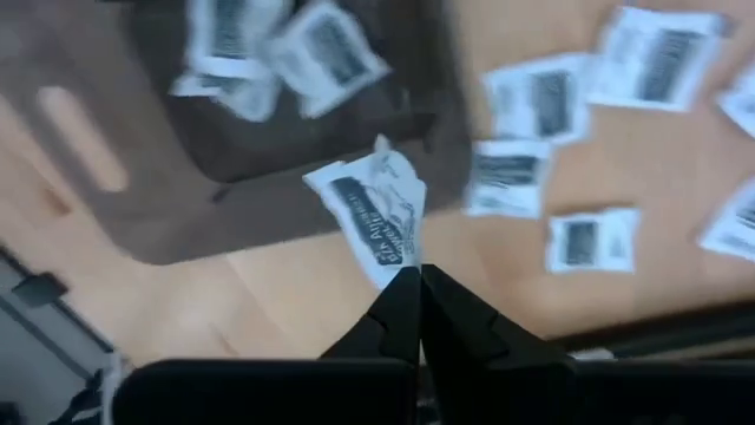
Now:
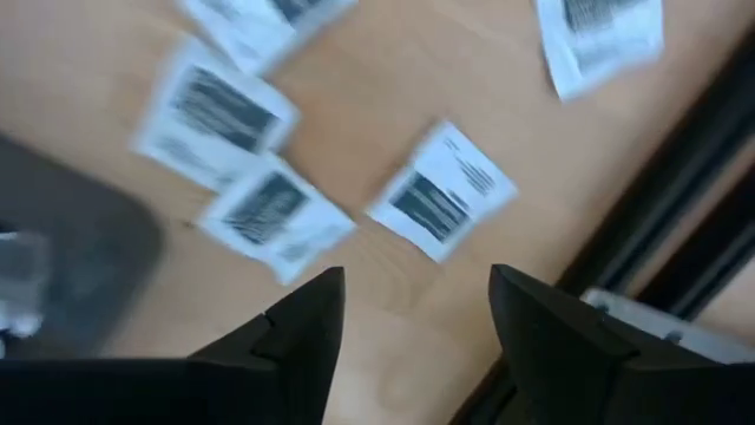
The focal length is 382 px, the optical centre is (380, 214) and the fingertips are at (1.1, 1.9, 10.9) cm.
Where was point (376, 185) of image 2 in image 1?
[570, 209]
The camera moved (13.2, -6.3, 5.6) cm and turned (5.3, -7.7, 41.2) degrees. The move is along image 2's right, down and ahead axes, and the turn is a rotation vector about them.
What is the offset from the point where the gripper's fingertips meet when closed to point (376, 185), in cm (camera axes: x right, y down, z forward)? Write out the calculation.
In image 1: (570, 209)
Lens distortion: small
Without the rotation = (570, 209) rotated by (-5.3, 7.7, -41.2) degrees = (589, 92)
Parallax in x = 589 - 376 = 213 px
Pixels from centre = 589 - 380 = 209 px
Depth = (focal length · move right - pixels from centre · move ahead) / parallax = (382 · 13.2 - 209 · 5.6) / 213 = (5042.4 - 1170.4) / 213 = 3872 / 213 = 18.2 cm
Right of the camera = (x - centre x) · depth / focal length = (376 - 380) · 18.2 / 382 = -0.2 cm
Down from the camera = (y - centre y) · depth / focal length = (185 - 214) · 18.2 / 382 = -1.4 cm
Offset = (right, down, depth) - fingertips = (-0.2, -1.4, 18.2) - (1.1, 1.9, 10.9) = (-1.3, -3.3, 7.3) cm
Would closing now pinch that exact spot? no
